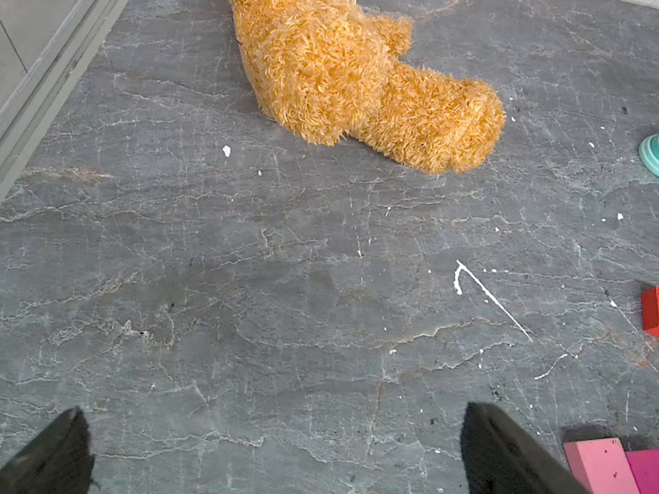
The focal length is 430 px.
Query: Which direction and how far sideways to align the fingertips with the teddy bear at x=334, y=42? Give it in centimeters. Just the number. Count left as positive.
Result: -2.6
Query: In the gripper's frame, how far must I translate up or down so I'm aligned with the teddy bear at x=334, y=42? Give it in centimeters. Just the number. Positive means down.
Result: -5.5
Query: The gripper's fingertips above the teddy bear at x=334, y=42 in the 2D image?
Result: no
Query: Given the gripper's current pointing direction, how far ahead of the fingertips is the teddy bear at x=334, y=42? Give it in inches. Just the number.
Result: 6.1
